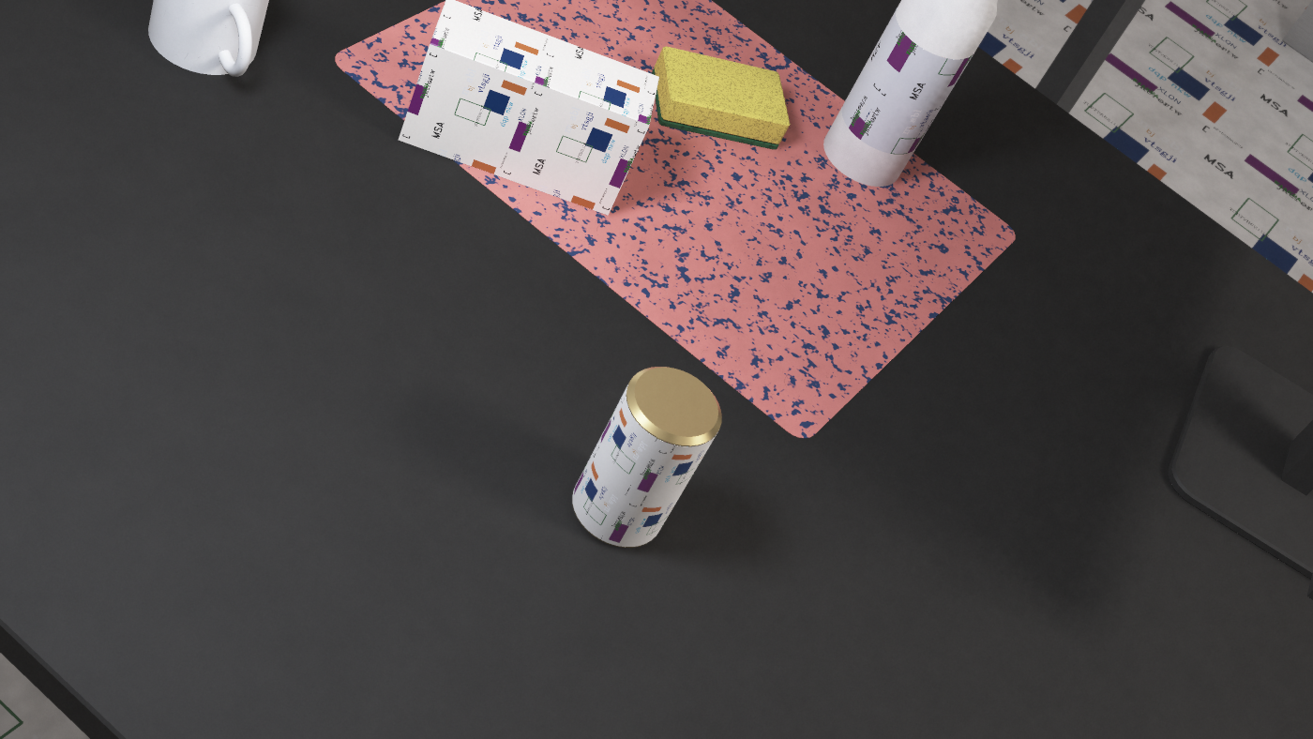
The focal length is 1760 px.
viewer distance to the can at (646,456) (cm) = 113
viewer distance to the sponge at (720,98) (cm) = 153
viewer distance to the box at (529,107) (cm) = 136
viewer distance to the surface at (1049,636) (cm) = 129
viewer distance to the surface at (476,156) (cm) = 140
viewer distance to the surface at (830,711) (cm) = 118
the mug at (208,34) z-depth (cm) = 134
